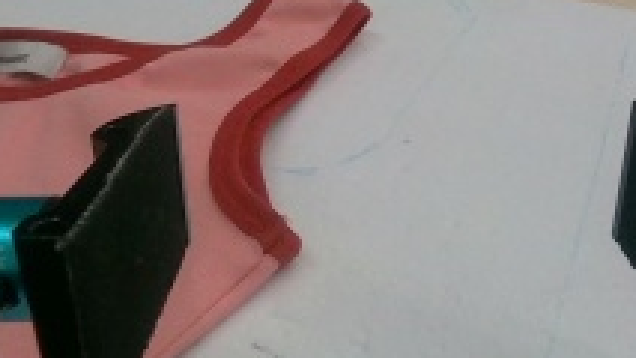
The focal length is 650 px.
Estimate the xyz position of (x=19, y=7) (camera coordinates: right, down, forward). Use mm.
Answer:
(-153, -88, 333)

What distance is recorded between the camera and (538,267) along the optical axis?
18.0 centimetres

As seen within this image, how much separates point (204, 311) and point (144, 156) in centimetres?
8.5

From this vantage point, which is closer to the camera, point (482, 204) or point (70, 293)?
point (70, 293)

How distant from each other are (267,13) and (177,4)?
2.75 inches

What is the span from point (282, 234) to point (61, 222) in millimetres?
111

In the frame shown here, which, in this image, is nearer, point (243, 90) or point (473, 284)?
point (473, 284)

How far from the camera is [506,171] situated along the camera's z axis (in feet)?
0.710

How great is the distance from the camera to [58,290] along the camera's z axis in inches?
2.77

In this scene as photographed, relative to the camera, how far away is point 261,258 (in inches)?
7.11

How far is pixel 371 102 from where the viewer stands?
0.253m

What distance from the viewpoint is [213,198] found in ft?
0.644

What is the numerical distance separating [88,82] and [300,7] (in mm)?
96

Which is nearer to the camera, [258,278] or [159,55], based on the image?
[258,278]

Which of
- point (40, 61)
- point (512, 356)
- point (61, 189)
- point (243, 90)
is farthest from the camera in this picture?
point (40, 61)

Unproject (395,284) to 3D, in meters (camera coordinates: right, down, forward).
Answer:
(0.021, 0.028, 0.176)

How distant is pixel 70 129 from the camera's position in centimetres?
23.6

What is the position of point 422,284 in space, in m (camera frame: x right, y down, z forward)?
(0.028, 0.029, 0.176)

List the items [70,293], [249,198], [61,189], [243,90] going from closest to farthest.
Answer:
1. [70,293]
2. [249,198]
3. [61,189]
4. [243,90]

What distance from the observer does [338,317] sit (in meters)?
0.167

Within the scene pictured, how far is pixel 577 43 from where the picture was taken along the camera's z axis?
11.54 inches

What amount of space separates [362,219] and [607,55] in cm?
15.9

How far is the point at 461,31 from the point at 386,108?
82 millimetres
